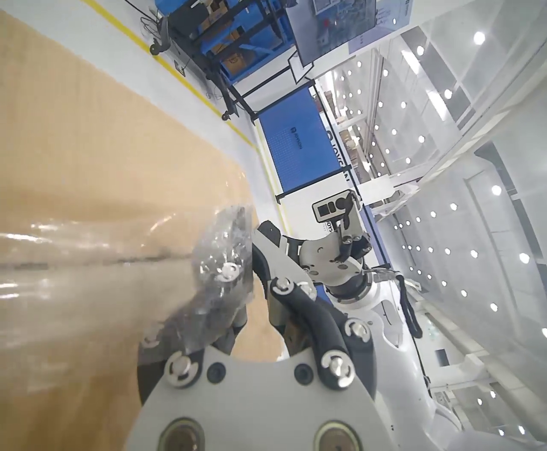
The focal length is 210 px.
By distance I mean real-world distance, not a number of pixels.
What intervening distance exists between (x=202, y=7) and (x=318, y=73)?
6.099ft

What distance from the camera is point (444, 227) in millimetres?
4848

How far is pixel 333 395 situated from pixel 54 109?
0.507ft

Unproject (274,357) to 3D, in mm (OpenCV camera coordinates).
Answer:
(14, 135, 213)

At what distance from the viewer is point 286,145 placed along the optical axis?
10.673 ft

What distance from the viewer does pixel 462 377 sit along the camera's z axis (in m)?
3.97

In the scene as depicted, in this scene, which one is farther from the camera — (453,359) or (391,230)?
(391,230)

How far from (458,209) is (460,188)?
18.94 inches

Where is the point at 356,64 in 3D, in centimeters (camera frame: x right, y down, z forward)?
(196.5, -339.4, 403.1)

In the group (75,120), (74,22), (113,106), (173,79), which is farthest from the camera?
(173,79)

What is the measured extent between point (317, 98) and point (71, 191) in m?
3.76

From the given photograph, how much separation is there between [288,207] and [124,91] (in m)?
3.07

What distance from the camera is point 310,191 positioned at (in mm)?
3016

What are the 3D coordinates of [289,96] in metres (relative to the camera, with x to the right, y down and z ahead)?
(0.465, -2.159, 3.278)

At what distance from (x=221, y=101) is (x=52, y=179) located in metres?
2.90

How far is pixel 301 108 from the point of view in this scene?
10.474 feet

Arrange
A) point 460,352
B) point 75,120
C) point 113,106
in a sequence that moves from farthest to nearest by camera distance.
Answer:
point 460,352
point 113,106
point 75,120

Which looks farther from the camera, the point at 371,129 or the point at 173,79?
the point at 371,129

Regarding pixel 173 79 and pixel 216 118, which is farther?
pixel 216 118

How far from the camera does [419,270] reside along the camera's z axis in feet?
18.99

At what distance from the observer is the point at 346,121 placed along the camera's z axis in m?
4.95

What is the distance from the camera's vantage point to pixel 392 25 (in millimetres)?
2413

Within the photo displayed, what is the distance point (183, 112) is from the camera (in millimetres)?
1700
